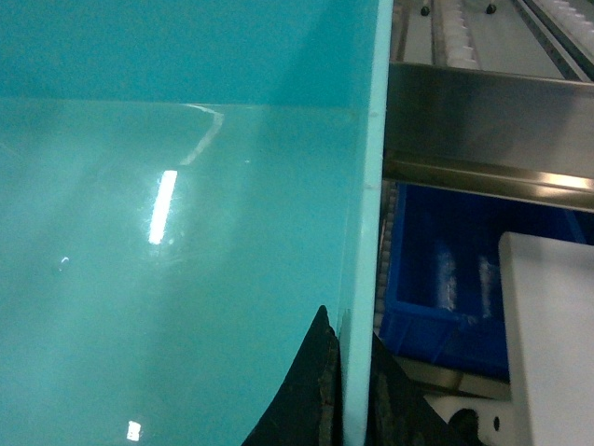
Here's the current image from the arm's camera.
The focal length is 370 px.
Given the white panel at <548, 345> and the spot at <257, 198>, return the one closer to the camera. the spot at <257, 198>
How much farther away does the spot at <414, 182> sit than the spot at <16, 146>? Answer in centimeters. 7.0 cm
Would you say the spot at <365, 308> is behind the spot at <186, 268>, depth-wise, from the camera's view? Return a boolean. false
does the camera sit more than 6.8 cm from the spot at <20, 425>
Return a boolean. true
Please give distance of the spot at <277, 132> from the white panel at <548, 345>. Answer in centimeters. 29.9 cm
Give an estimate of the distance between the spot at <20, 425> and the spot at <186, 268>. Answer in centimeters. 9.6 cm
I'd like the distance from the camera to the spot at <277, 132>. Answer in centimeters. 20.8 cm
